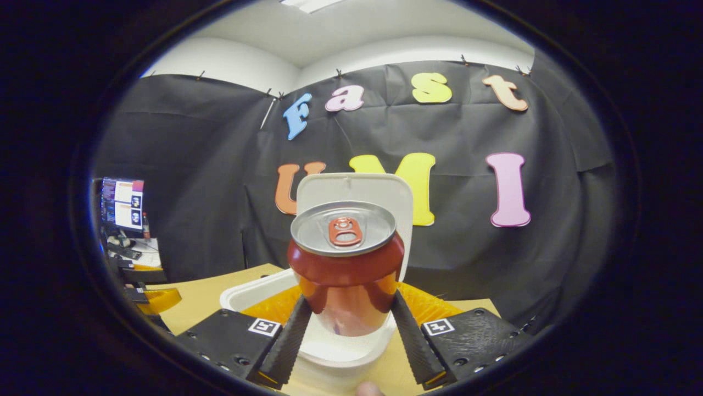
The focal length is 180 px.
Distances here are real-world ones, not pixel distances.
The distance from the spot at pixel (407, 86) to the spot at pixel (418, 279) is 95 centimeters.
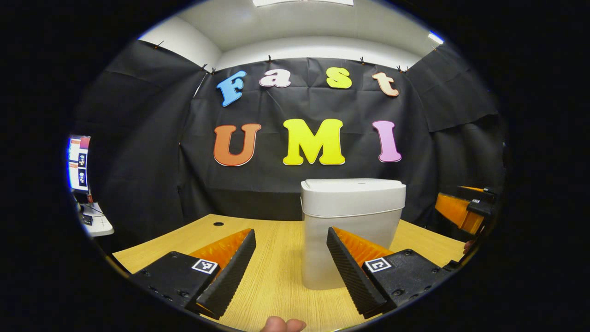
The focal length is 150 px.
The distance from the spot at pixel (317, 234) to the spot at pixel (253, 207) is 62 centimeters.
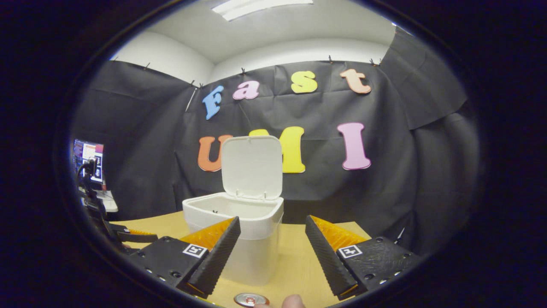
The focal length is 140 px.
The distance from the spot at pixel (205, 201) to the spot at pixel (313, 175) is 54 centimeters.
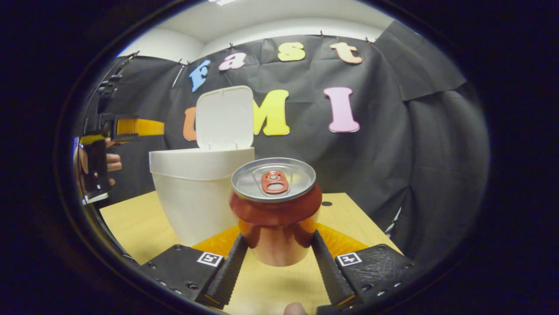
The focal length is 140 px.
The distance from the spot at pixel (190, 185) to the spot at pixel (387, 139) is 82 centimeters.
